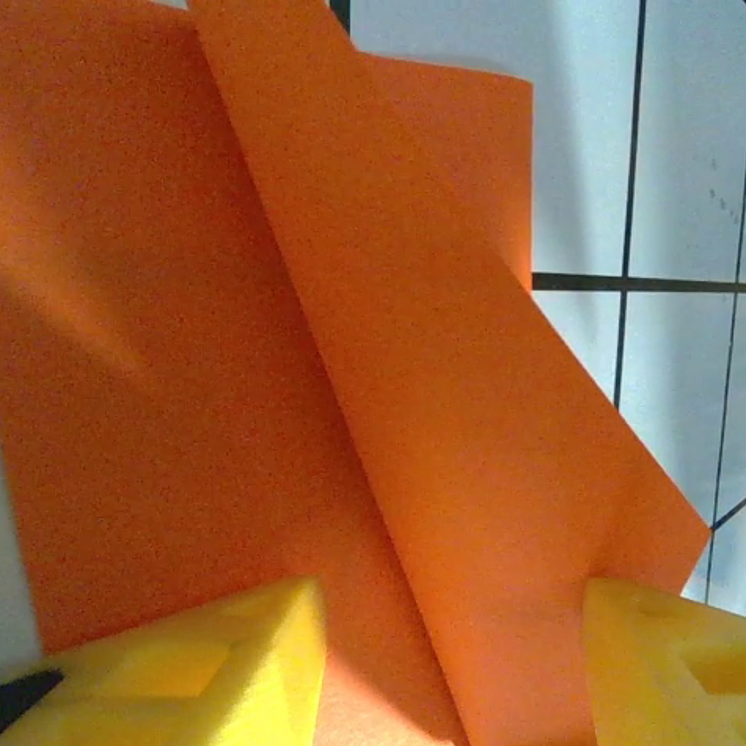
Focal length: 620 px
To be in line with the paper at pixel <256, 314>, the fingertips should slide 2.7 centimeters to the left.
The fingertips would come level with the paper at pixel <256, 314> after a forward move of 1.2 centimeters.
